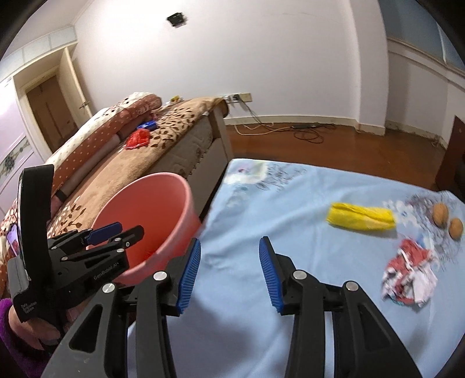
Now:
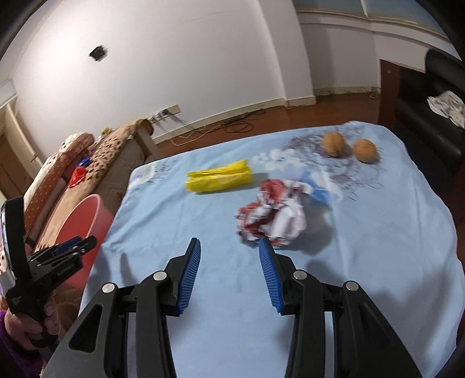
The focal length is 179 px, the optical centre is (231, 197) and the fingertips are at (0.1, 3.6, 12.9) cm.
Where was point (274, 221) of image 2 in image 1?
[414, 284]
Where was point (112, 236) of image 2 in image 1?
[207, 244]
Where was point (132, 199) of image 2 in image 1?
[237, 201]
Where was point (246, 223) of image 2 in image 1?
[400, 283]
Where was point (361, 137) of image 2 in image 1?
[455, 214]
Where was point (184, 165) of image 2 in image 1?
[310, 181]
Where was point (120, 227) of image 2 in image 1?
[220, 234]
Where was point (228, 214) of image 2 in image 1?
[365, 260]
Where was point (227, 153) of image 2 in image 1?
[359, 187]
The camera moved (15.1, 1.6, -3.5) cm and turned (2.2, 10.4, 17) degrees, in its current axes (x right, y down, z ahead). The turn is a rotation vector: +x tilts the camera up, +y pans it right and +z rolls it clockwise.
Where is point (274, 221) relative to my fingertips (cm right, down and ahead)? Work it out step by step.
Match in image 1: (414, 284)
Lens distortion: too large to triangulate
Depth ≈ 15.9 cm
Right of the camera = (x - centre x) * depth / focal length = (274 - 231) * 15.9 / 179 = 3.8 cm
Down from the camera = (y - centre y) * depth / focal length = (221 - 197) * 15.9 / 179 = 2.1 cm
Offset = (right, down, depth) - fingertips = (3.8, 2.1, 15.9) - (0.1, 3.6, 12.9) = (3.7, -1.5, 3.0) cm
Would closing now pinch that exact spot? no
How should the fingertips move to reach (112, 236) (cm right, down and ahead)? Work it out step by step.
Match in image 1: (207, 244)
Lens distortion: too large to triangulate
Depth ≈ 24.9 cm
Right of the camera ≈ -20.0 cm
Down from the camera ≈ 6.7 cm
Offset = (right, down, depth) - fingertips = (-20.0, 6.7, 24.9) - (0.1, 3.6, 12.9) = (-20.1, 3.1, 12.0) cm
Would closing now pinch that exact spot? no
